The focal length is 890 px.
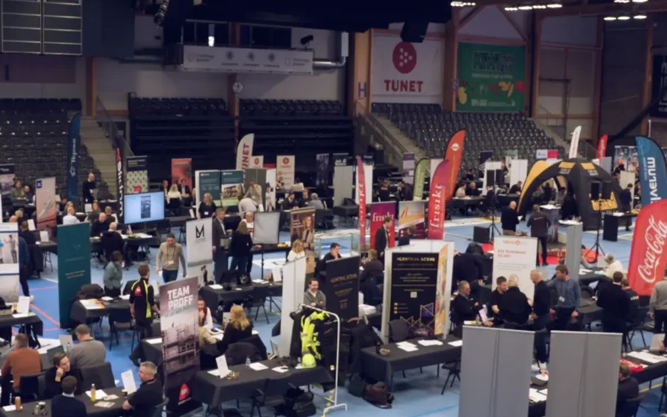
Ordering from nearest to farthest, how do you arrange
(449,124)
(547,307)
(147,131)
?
(547,307) < (147,131) < (449,124)

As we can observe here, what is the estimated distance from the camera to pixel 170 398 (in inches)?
406

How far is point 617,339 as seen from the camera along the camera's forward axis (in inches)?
348

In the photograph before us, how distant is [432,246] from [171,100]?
55.8 ft

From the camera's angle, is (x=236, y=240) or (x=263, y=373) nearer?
(x=263, y=373)

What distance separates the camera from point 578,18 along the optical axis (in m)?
40.2

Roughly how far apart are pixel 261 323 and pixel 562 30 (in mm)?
29151

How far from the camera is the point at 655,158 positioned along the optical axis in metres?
18.1

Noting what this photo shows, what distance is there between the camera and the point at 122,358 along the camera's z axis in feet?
42.4

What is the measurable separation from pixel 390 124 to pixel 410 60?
3436mm

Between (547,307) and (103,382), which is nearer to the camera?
(103,382)

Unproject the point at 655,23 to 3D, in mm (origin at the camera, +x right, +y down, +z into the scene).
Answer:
(14013, -8060, 38697)

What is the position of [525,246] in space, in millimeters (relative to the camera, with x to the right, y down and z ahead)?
(3064, 600, 14132)

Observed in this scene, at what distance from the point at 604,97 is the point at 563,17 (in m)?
4.35

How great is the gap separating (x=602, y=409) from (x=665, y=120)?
3229 centimetres

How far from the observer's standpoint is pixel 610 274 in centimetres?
1478

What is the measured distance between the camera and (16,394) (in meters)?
9.88

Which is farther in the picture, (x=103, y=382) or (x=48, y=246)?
(x=48, y=246)

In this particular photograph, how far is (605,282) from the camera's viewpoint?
13900mm

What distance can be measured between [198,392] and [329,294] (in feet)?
8.22

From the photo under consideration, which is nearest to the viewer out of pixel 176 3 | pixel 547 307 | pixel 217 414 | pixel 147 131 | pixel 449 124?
pixel 217 414

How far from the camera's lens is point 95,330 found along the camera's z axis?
47.0 ft

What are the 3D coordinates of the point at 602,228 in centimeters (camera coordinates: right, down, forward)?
(776, 57, 2556)
